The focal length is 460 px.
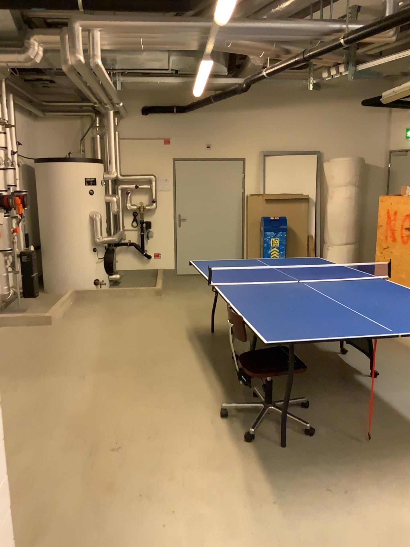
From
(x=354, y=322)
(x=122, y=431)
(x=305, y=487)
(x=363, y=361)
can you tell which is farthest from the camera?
(x=363, y=361)

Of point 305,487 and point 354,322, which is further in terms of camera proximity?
point 354,322

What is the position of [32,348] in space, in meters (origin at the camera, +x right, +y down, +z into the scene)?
(-1.64, 0.77, 4.35)

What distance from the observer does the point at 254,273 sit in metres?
3.76

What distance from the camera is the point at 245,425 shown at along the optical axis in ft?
9.82

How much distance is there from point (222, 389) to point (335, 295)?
1119mm

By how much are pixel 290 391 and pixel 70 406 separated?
1.63m

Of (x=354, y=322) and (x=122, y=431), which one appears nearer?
(x=354, y=322)

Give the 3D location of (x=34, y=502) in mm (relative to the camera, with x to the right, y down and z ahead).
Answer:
(-845, 1166, 2266)

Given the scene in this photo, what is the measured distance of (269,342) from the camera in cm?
247

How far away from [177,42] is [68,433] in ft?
12.4

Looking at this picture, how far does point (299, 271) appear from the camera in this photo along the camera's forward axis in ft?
12.6

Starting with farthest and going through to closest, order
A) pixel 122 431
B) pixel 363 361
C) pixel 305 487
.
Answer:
pixel 363 361, pixel 122 431, pixel 305 487

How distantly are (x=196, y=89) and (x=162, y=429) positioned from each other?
359 cm

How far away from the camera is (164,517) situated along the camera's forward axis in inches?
85.2

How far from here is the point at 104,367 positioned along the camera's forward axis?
391 cm

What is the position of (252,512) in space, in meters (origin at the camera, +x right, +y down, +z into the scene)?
(0.23, 1.18, 2.19)

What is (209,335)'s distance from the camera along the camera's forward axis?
15.4ft

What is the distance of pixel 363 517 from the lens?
2162 mm

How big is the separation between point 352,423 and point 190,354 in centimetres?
164

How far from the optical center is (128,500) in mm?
2277

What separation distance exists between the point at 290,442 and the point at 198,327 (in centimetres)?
228
